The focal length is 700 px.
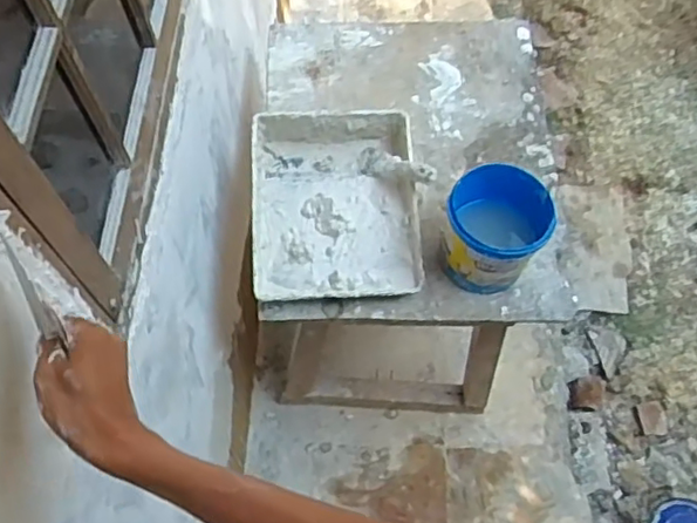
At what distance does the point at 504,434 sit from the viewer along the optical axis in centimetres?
160.8

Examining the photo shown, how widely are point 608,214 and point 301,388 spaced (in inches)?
43.79

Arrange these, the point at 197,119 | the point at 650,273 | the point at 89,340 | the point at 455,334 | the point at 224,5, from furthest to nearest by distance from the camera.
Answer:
the point at 650,273 → the point at 455,334 → the point at 224,5 → the point at 197,119 → the point at 89,340

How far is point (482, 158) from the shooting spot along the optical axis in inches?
53.02

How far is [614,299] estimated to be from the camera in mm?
1950

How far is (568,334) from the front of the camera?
186.8 cm

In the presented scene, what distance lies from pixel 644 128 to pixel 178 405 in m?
1.79

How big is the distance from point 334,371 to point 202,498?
1138 millimetres

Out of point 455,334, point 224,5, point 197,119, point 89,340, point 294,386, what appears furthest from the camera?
point 455,334

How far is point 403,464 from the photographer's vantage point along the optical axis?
1.56 meters

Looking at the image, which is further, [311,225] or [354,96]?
[354,96]

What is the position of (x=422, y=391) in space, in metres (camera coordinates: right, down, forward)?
(0.171, 0.300, 1.596)

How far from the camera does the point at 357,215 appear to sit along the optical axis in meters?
1.24

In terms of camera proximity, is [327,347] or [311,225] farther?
[327,347]

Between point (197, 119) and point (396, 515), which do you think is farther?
point (396, 515)

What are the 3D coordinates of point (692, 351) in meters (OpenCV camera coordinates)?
(0.924, 0.242, 1.855)

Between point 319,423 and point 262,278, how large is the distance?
22.58 inches

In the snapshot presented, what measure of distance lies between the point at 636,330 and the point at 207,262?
4.032 feet

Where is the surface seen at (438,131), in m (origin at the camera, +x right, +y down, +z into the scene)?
(0.176, -0.249, 1.370)

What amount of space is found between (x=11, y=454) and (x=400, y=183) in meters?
0.81

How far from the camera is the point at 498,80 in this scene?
144.8cm

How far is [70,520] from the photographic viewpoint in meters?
0.71

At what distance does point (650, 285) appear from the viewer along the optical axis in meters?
1.96
